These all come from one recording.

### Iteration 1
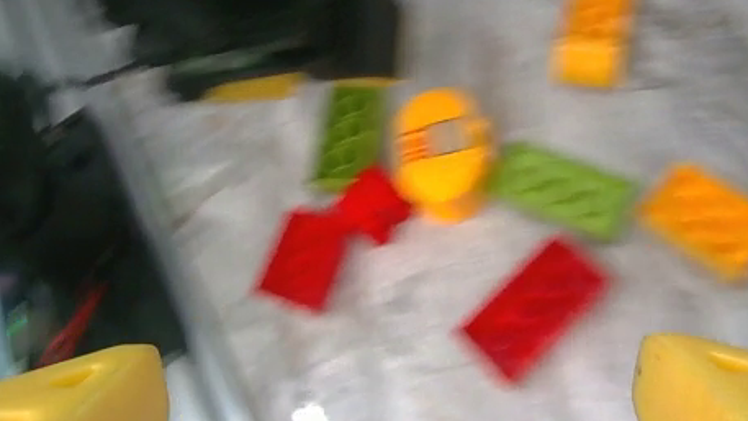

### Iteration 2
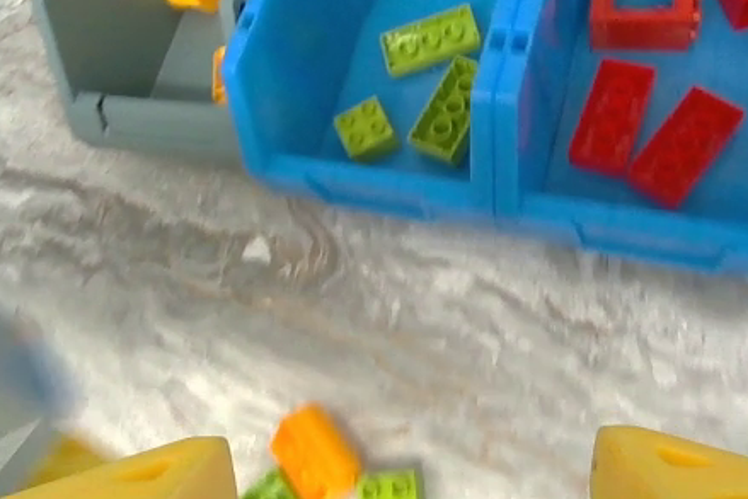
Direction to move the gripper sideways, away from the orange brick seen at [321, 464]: right.
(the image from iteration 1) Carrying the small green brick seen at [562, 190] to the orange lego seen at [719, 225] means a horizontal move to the right in the frame.
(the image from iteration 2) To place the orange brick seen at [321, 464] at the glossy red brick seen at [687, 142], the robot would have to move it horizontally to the right in the image.
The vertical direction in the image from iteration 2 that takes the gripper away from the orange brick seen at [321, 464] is up.
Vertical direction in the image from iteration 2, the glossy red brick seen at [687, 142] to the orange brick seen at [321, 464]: down.
